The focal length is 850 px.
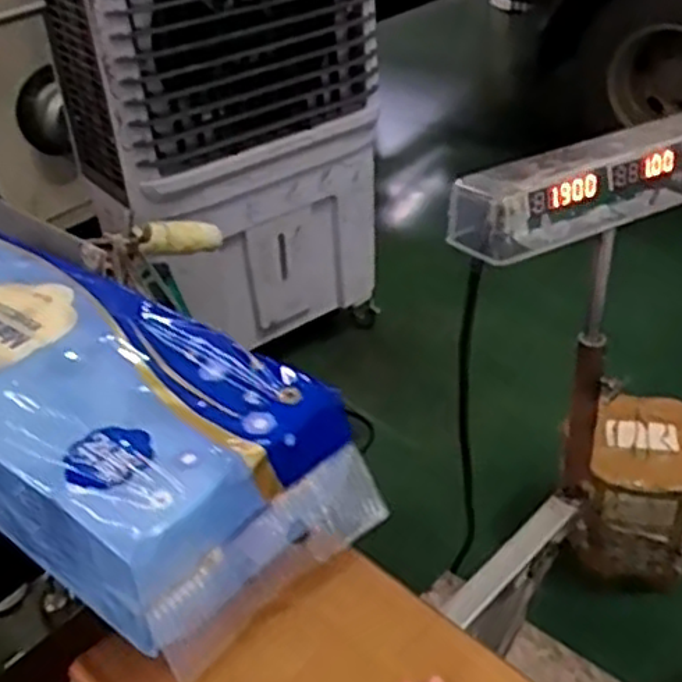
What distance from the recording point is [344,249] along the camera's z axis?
7.521ft

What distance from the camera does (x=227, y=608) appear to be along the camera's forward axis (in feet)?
2.048

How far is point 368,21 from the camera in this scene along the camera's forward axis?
2.087 meters

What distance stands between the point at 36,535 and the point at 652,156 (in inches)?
21.67

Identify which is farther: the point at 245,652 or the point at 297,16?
the point at 297,16

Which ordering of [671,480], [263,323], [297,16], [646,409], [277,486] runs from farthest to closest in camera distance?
[263,323]
[297,16]
[646,409]
[671,480]
[277,486]

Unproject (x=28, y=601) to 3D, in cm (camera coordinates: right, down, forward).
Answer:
(-59.4, 49.5, 167.0)

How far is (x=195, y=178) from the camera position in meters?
1.865

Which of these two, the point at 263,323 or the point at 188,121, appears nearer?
the point at 188,121

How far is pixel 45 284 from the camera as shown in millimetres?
784

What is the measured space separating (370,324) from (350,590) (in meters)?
1.853

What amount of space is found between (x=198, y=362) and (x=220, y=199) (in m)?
1.299

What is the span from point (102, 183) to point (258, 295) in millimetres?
452

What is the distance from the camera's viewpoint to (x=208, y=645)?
614mm

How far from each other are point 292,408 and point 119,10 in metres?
1.293

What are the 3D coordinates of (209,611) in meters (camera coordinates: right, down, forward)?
(-0.092, 0.189, 0.614)

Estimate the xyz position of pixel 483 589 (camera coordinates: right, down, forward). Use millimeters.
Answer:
(136, 235, 825)

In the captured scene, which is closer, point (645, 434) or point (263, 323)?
point (645, 434)

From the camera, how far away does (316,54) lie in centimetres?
203.3

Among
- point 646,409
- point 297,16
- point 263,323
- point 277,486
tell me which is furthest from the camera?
point 263,323

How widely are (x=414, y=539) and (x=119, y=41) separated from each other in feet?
4.113

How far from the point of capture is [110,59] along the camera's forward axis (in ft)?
5.545

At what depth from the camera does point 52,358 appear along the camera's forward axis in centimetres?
70.4
